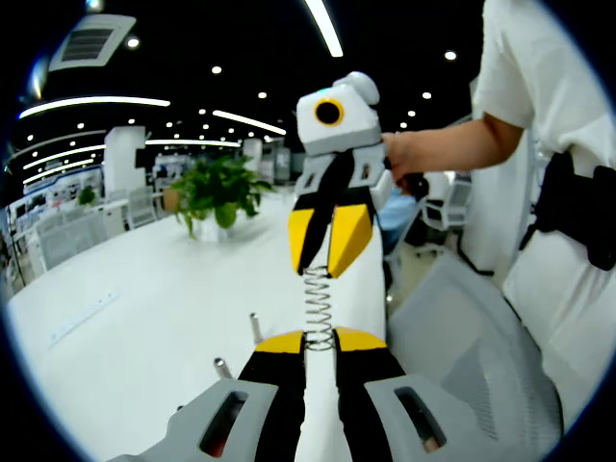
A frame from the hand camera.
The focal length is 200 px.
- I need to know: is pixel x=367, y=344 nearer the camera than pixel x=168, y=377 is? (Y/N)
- Y
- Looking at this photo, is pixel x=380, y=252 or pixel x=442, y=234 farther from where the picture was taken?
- pixel x=442, y=234
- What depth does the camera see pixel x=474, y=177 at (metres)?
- about 1.891 metres
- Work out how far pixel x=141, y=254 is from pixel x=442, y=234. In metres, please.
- about 2.781 metres
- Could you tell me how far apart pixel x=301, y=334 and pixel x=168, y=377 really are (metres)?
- about 0.257 metres
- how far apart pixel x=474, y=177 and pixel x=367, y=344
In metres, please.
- about 2.780 metres
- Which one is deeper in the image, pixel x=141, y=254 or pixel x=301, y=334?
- pixel x=141, y=254
